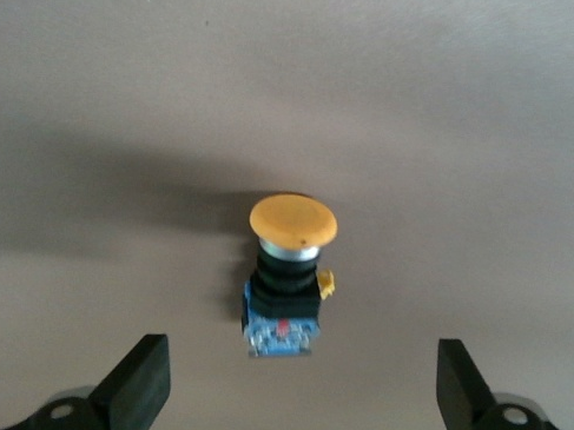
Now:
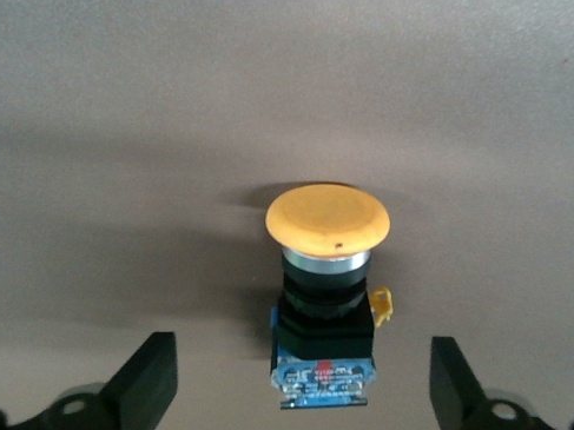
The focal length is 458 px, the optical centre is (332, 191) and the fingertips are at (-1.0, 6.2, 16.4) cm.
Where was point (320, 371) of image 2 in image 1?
[279, 330]
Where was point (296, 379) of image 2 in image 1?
[262, 335]
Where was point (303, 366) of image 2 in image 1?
[268, 326]
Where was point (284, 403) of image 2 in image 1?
[251, 353]
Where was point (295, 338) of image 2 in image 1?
[263, 304]
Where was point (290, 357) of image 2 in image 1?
[258, 318]
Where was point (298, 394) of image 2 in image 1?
[262, 346]
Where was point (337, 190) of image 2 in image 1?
[301, 200]
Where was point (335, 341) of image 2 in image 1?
[292, 307]
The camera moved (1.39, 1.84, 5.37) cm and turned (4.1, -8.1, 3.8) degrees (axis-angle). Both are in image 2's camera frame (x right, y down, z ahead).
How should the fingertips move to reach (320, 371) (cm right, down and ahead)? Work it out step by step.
Same point in image 1: (279, 330)
Lens distortion: small
With the camera's turn undone = (279, 330) rotated by (-4.1, 8.1, -3.8) degrees = (354, 367)
Parallax in x = 354 - 320 = 34 px
Pixels from centre = 354 - 332 = 22 px
Depth = (focal length * move right - pixels from centre * move ahead) / parallax = (458 * 1.39 - 22 * 5.37) / 34 = (636.62 - 118.14) / 34 = 518.48 / 34 = 15.2 cm
Right of the camera = (x - centre x) * depth / focal length = (320 - 332) * 15.2 / 458 = -0.4 cm
Down from the camera = (y - centre y) * depth / focal length = (371 - 191) * 15.2 / 458 = 6.0 cm
From the fingertips = (right, down, depth) - fingertips = (-0.4, 6.0, 15.2) - (-1.0, 6.2, 16.4) = (0.6, -0.2, -1.2) cm
Between the fingers? yes
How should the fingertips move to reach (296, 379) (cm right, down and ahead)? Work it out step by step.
Same point in image 1: (262, 335)
Lens distortion: small
With the camera's turn undone = (262, 335) rotated by (-4.1, 8.1, -3.8) degrees = (337, 373)
Parallax in x = 337 - 296 = 41 px
Pixels from centre = 337 - 332 = 5 px
Depth = (focal length * move right - pixels from centre * move ahead) / parallax = (458 * 1.39 - 5 * 5.37) / 41 = (636.62 - 26.85) / 41 = 609.77 / 41 = 14.9 cm
Right of the camera = (x - centre x) * depth / focal length = (296 - 332) * 14.9 / 458 = -1.2 cm
Down from the camera = (y - centre y) * depth / focal length = (379 - 191) * 14.9 / 458 = 6.1 cm
From the fingertips = (right, down, depth) - fingertips = (-1.2, 6.1, 14.9) - (-1.0, 6.2, 16.4) = (-0.2, -0.1, -1.5) cm
Between the fingers? yes
